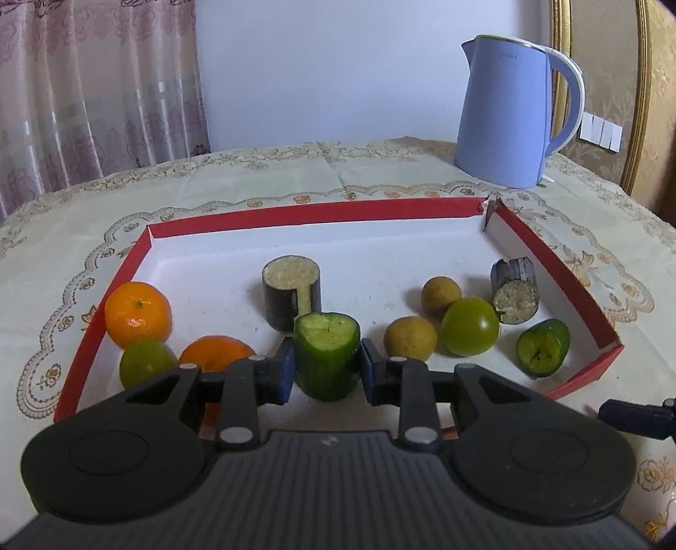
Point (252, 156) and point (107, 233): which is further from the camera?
Point (252, 156).
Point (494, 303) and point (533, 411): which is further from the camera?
Point (494, 303).
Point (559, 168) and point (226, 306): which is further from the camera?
Point (559, 168).
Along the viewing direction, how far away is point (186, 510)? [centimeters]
3.7cm.
